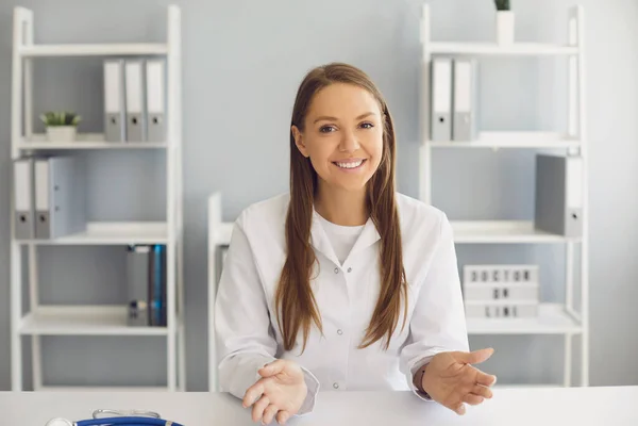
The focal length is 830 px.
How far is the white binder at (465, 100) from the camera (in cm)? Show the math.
Edge pixels: (464, 59), (464, 141)
Physical size ≈ 29.1 cm
Apparent size = 141 - 59 = 82 px
Distance = focal length × physical size / apparent size = 830 × 29.1 / 82 = 294.5 cm
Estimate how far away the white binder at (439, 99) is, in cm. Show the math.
Edge pixels: (441, 57), (441, 141)
Physical size ≈ 29.9 cm
Apparent size = 141 - 57 = 84 px
Distance = focal length × physical size / apparent size = 830 × 29.9 / 84 = 295.4 cm
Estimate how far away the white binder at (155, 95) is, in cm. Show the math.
Edge pixels: (155, 59), (156, 142)
Physical size ≈ 29.5 cm
Apparent size = √((156 - 155)² + (142 - 59)²) = 83 px
Distance = focal length × physical size / apparent size = 830 × 29.5 / 83 = 295.0 cm
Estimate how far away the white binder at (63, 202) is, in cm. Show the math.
Edge pixels: (57, 156), (59, 237)
Physical size ≈ 28.9 cm
Apparent size = √((59 - 57)² + (237 - 156)²) = 81 px
Distance = focal length × physical size / apparent size = 830 × 28.9 / 81 = 296.1 cm
